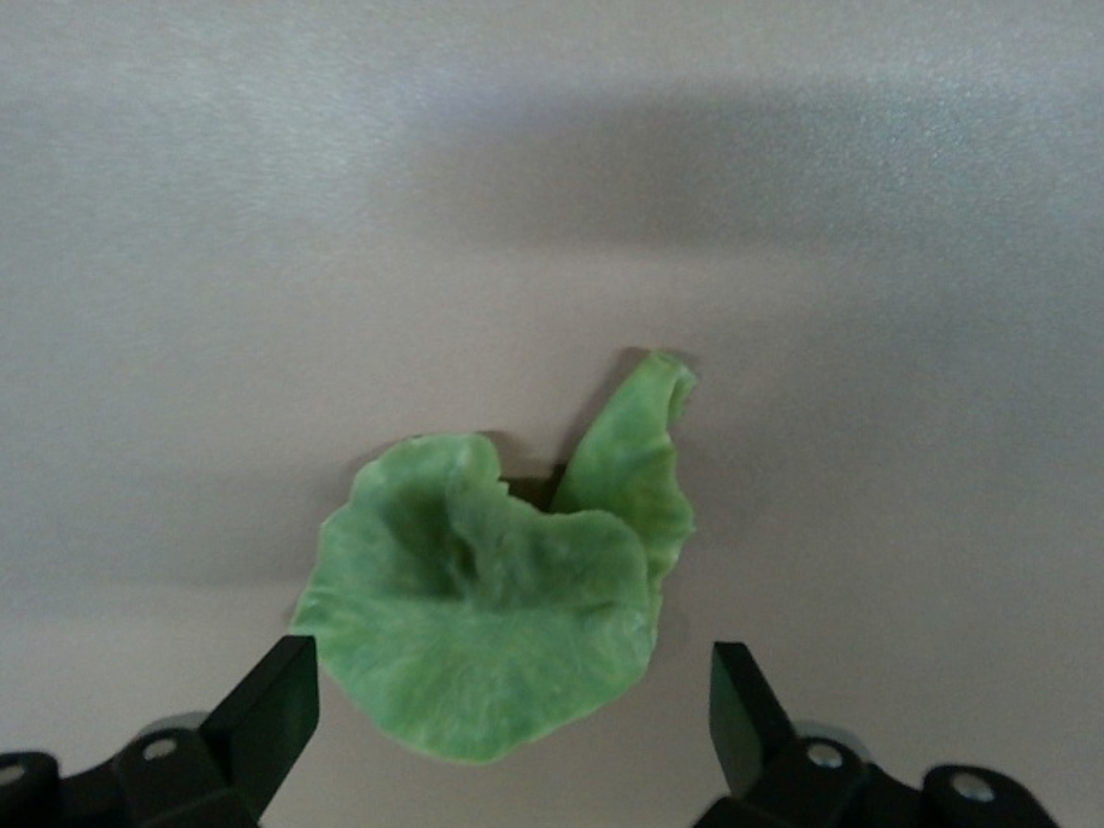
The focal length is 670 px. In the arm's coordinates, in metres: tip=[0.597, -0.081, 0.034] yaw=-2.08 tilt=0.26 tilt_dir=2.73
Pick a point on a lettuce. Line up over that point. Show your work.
Lettuce: pixel (492, 604)
Going straight down, the gripper lands at: (516, 643)
Offset right in the image ≈ -0.006 m
Offset up in the image ≈ 0.009 m
Image right, in the arm's axes = (cos(yaw), sin(yaw)) = (cos(-2.08), sin(-2.08)) = (-0.487, -0.873)
Image up, in the arm's axes = (-sin(yaw), cos(yaw)) = (0.873, -0.487)
Move = offset right · image right + offset up · image up = -0.006 · (-0.487, -0.873) + 0.009 · (0.873, -0.487) = (0.011, 0.001) m
New position = tip + move = (0.597, -0.081) + (0.011, 0.001) = (0.608, -0.080) m
Distance to move = √(0.011² + 0.001²) = 0.011 m
Lined up to begin with (within 0.02 m)? 0.011 < 0.02, so yes
